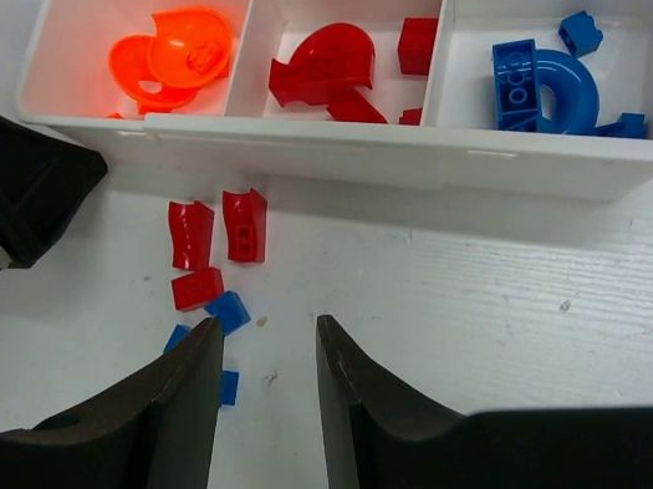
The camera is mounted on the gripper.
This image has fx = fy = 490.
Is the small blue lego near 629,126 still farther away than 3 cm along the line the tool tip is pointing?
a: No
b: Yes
b
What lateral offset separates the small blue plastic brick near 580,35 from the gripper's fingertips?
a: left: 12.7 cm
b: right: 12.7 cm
b
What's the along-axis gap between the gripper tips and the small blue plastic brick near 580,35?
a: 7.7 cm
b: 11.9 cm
b
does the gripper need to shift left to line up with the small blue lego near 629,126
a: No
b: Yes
a
